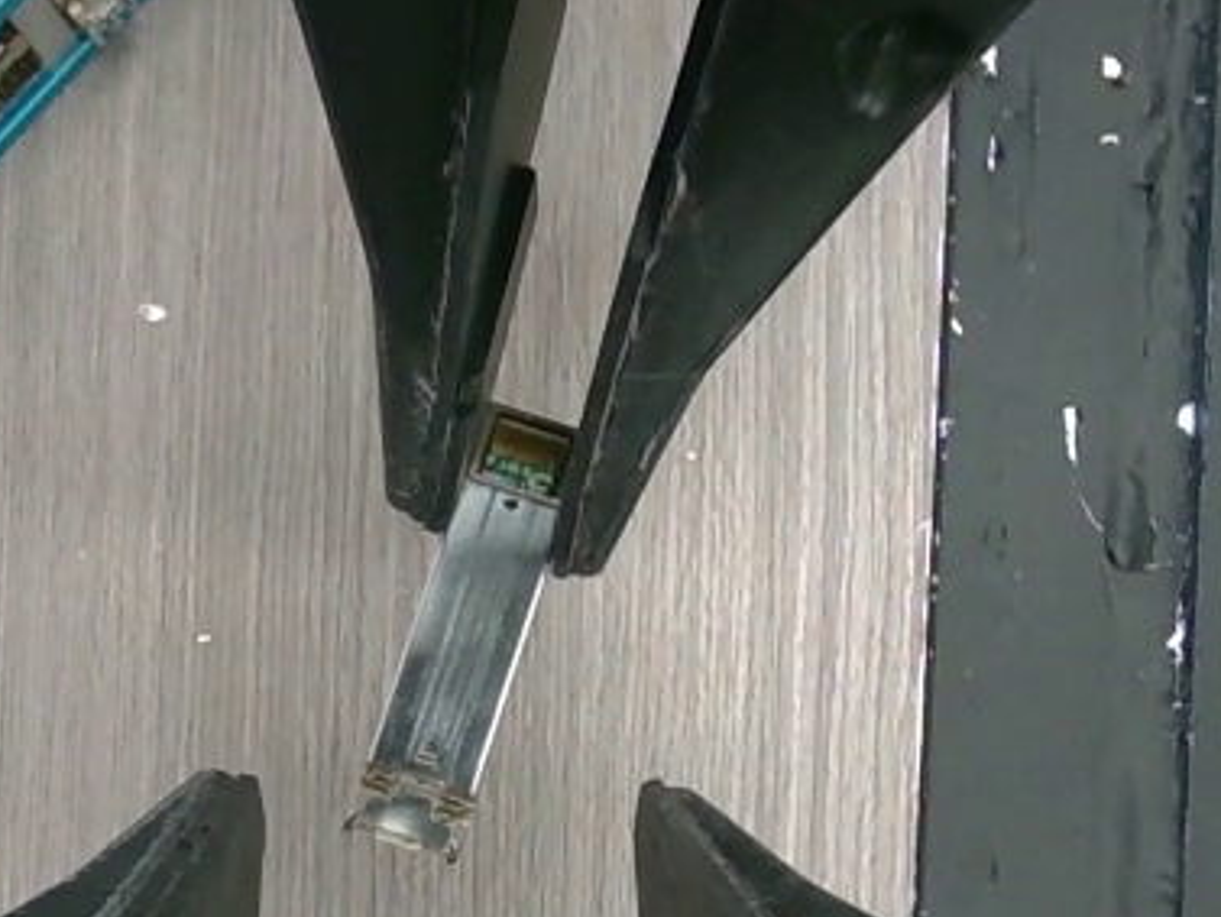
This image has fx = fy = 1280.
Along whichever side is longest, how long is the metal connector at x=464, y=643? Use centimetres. I'd put the metal connector at x=464, y=643 at 5.4 centimetres.
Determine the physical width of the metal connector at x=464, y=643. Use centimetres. The metal connector at x=464, y=643: about 1.4 centimetres.
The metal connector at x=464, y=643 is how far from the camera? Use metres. Depth: 0.156 metres.
